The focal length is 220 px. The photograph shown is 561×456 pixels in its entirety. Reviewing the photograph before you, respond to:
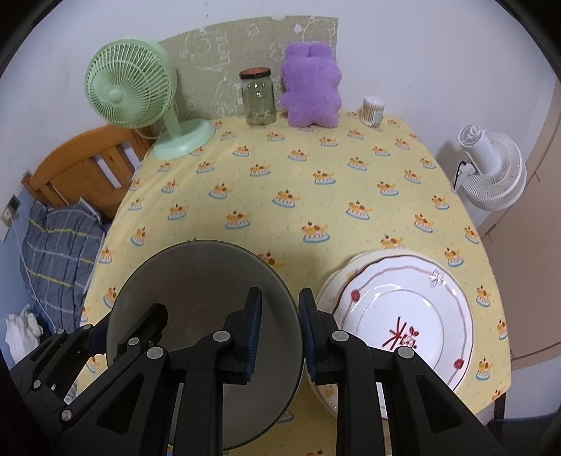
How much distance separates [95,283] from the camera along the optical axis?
271 millimetres

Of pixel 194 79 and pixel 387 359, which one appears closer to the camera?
pixel 387 359

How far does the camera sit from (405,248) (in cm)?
27.3

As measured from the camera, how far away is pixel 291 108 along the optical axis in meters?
0.422

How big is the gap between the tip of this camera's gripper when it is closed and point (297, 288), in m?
0.133

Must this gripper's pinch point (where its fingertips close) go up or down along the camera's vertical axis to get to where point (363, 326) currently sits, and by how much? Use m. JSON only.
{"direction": "down", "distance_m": 0.054}

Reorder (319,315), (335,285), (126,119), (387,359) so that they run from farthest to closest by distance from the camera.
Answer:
(126,119), (335,285), (319,315), (387,359)

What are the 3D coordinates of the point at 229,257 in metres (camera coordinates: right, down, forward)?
(-0.030, 0.010, 0.130)

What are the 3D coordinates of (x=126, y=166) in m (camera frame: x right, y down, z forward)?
(-0.542, -0.264, 0.594)

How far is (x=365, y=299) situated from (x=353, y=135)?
38.4cm

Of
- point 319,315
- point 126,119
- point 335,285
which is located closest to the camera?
point 319,315

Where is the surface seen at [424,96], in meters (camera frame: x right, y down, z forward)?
(0.434, -0.430, 0.425)

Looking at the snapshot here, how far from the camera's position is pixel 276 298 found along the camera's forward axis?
0.365 ft

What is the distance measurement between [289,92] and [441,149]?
1.959ft

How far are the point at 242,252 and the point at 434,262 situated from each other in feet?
0.768

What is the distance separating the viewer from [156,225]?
32.8cm

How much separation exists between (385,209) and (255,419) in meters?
0.327

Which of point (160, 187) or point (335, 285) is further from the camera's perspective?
point (160, 187)

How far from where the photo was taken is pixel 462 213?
30.1cm

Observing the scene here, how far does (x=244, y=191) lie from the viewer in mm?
352

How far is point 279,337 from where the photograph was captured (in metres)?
0.108

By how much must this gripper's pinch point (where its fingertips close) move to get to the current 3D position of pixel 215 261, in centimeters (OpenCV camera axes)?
(-4.2, -2.3, 0.5)

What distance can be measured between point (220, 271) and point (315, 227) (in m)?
0.195

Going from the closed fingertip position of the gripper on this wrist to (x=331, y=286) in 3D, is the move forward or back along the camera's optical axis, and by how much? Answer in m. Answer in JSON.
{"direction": "forward", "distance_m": 0.085}

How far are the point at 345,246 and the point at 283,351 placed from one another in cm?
20.8

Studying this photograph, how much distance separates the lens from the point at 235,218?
0.323 m

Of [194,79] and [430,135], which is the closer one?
[194,79]
